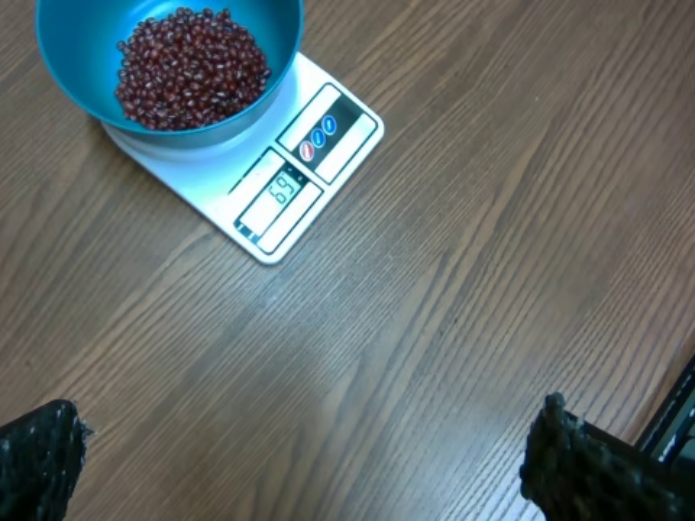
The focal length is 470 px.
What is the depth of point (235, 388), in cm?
35.4
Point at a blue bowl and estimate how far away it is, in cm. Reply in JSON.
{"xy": [83, 26], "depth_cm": 32.1}
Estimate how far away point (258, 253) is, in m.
0.357
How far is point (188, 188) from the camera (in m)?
0.356
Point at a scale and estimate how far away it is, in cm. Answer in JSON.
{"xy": [259, 181], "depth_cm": 36.2}
